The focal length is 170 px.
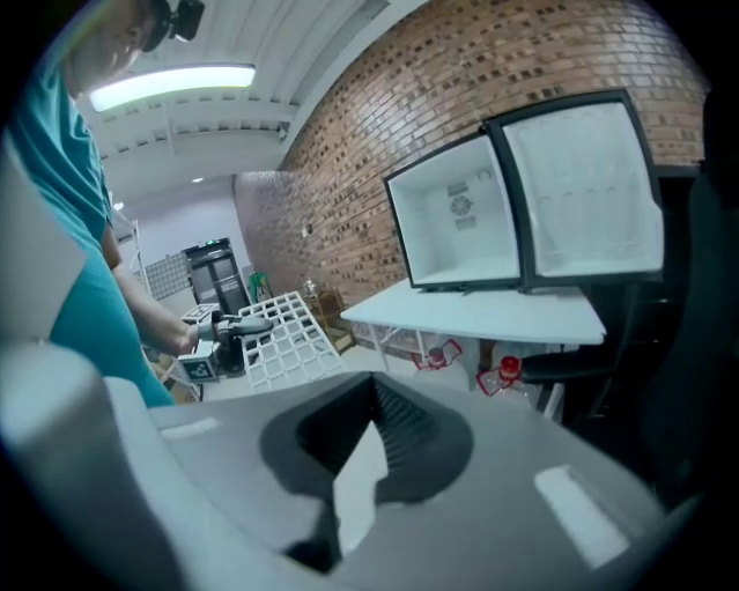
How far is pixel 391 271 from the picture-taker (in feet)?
3.944

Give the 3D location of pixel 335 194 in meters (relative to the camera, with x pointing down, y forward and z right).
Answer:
(-0.831, 1.305, -0.279)

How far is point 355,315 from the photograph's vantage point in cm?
65.9

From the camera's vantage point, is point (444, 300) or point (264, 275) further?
point (264, 275)

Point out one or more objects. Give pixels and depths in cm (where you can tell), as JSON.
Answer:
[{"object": "shelf", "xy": [282, 335]}, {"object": "fridge", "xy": [462, 215], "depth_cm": 60.7}]

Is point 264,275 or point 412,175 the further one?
point 264,275

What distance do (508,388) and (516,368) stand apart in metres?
0.070

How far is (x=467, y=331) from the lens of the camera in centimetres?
35.1

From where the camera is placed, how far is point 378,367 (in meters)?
1.500

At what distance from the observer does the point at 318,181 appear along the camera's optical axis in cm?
139.3

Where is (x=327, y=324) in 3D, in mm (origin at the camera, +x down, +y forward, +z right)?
(297, 1748, -426)

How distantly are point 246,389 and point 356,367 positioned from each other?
138.7 centimetres

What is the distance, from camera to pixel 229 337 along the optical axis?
11.31 inches

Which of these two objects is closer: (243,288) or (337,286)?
(337,286)

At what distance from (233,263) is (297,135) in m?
5.132

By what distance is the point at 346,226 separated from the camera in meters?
1.355

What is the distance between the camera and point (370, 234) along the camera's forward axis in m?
1.204

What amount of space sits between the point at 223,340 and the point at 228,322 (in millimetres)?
38
